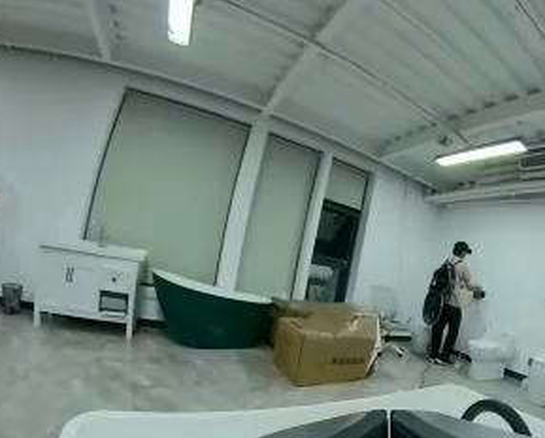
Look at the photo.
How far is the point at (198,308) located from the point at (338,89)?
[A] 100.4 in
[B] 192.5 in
[A] 100.4 in
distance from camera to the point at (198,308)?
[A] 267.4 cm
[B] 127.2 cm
[A] 267.4 cm
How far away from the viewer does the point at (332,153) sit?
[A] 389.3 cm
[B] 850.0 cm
[A] 389.3 cm
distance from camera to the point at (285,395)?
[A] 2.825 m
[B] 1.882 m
[B] 1.882 m
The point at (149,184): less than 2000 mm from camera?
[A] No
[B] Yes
[A] No
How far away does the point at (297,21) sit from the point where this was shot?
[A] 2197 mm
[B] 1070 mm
[A] 2197 mm
